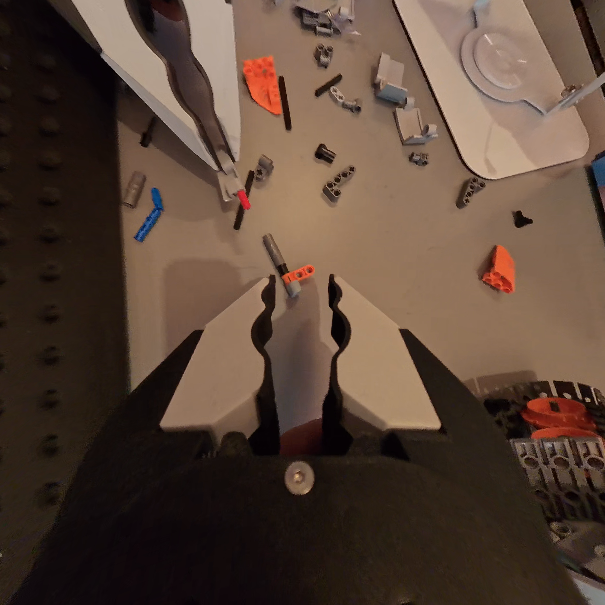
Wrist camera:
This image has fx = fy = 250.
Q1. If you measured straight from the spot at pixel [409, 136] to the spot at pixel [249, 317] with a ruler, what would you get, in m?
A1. 0.228 m

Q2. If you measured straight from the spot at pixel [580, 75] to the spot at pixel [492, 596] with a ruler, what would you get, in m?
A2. 0.486 m

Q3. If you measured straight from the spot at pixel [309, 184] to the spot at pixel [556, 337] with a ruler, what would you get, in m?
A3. 0.249 m

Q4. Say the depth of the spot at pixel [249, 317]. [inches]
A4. 3.9 in

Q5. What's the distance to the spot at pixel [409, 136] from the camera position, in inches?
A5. 8.8 in

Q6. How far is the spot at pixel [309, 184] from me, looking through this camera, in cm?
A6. 19.9 cm

